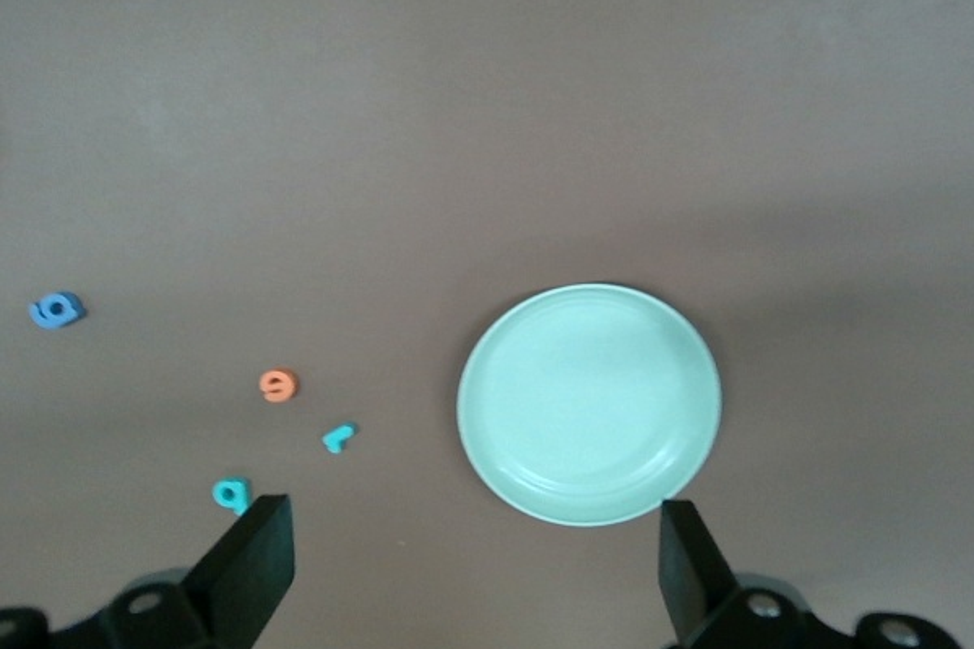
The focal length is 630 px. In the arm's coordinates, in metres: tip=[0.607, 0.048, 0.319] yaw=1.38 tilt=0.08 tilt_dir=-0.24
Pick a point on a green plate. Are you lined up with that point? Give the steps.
Green plate: pixel (590, 401)
Where the gripper would land: (506, 280)
Error right in the picture ≈ 0.065 m
Error up in the picture ≈ -0.098 m
Picture right, in the arm's axes = (cos(yaw), sin(yaw)) = (cos(1.38), sin(1.38)) = (0.190, 0.982)
Picture up, in the arm's axes = (-sin(yaw), cos(yaw)) = (-0.982, 0.190)
Move = error right × picture right + error up × picture up = 0.065 × (0.190, 0.982) + (-0.098) × (-0.982, 0.190) = (0.109, 0.045) m
New position = tip + move = (0.607, 0.048) + (0.109, 0.045) = (0.716, 0.093) m
Distance to move = √(0.109² + 0.045²) = 0.118 m
Lined up (within 0.02 m)? 0.118 ≥ 0.02, so no
